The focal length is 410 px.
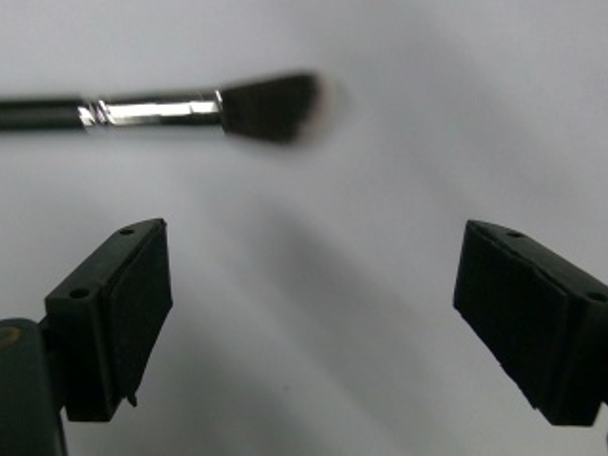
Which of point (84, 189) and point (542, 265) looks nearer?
point (542, 265)

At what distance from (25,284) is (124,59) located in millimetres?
89

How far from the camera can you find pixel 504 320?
3.44 inches

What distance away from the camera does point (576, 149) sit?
154 mm

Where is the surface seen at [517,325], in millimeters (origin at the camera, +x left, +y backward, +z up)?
(-42, -84, -19)

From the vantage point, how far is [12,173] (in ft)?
0.458

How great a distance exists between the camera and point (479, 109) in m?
0.149

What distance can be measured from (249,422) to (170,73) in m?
0.134

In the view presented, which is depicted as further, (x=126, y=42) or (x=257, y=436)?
(x=257, y=436)

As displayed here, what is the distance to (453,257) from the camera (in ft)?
0.514

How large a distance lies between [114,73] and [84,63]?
1.1 centimetres

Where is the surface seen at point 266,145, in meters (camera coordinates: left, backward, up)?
(0.013, -0.145, 0.029)

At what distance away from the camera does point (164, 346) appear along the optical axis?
0.502 ft

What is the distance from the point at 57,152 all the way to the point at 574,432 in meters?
0.226

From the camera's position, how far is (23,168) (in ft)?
0.458

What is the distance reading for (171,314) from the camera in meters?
0.151

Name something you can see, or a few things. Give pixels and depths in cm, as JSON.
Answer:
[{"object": "larger black makeup brush", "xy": [103, 113], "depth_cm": 13.1}]
